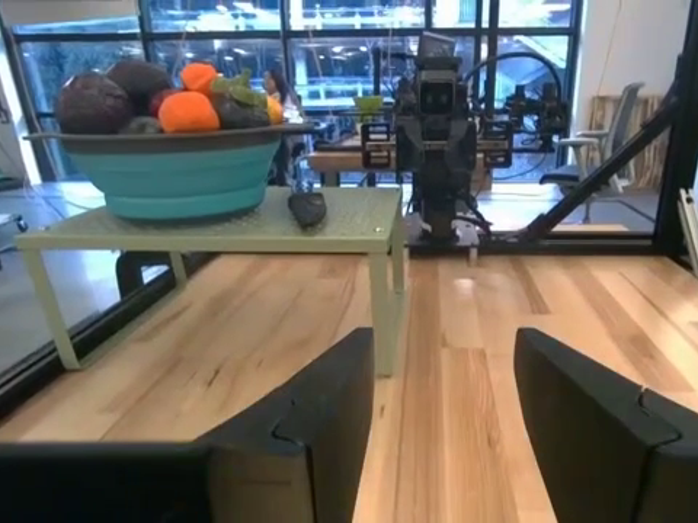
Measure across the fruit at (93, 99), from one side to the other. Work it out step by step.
Physical size: about 4.8 cm
Edge pixels: (93, 73), (93, 132)
Size in the image = 132 - 73 = 59 px
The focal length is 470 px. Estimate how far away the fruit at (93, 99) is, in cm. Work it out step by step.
Depth = focal length * physical size / size in the image = 470 * 4.8 / 59 = 38.2 cm
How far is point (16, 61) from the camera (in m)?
4.044
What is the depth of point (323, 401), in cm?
6.9
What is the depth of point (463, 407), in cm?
39.0
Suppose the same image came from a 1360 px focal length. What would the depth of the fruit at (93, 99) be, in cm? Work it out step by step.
Depth = focal length * physical size / size in the image = 1360 * 4.8 / 59 = 110.6 cm
